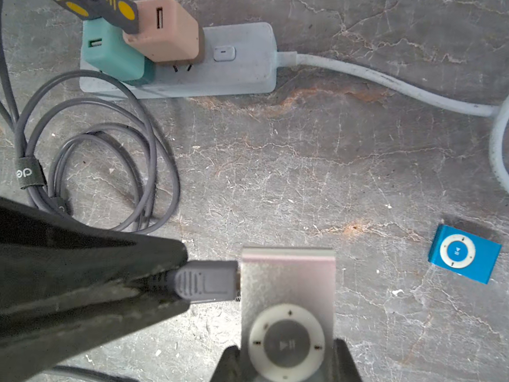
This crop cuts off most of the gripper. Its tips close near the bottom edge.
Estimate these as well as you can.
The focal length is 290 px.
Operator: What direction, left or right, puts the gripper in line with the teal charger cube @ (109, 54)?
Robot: left
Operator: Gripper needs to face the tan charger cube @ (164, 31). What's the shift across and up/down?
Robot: left: 7.6 centimeters and up: 9.6 centimeters
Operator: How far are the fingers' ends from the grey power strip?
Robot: 20.4 centimeters
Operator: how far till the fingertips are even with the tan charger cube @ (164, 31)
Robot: 15.5 centimeters
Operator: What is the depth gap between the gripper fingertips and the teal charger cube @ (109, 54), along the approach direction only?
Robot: 15.8 centimeters
